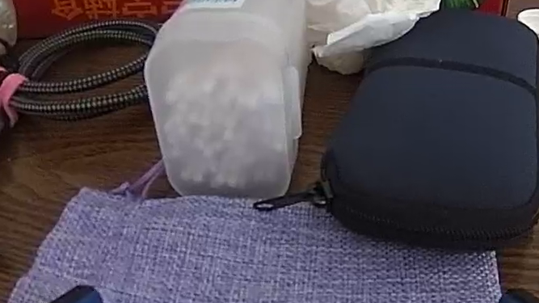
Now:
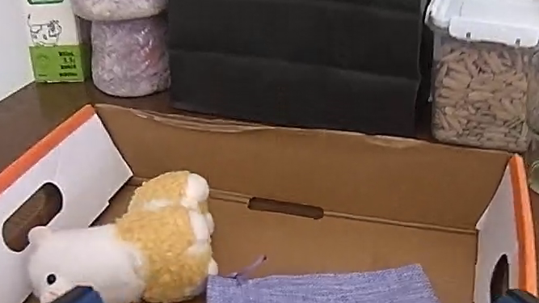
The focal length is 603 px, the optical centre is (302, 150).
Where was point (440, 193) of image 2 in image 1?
out of view
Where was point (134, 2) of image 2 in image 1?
out of view
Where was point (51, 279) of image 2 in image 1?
out of view
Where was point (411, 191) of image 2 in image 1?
out of view
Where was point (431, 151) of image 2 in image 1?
out of view
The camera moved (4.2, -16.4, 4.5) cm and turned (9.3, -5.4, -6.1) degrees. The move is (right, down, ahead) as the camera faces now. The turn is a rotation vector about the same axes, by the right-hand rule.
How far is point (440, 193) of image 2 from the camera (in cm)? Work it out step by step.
In image 1: out of view, so can't triangulate
Estimated depth ≈ 42.4 cm
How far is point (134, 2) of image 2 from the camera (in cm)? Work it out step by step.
In image 1: out of view, so can't triangulate
Estimated depth ≈ 59.8 cm
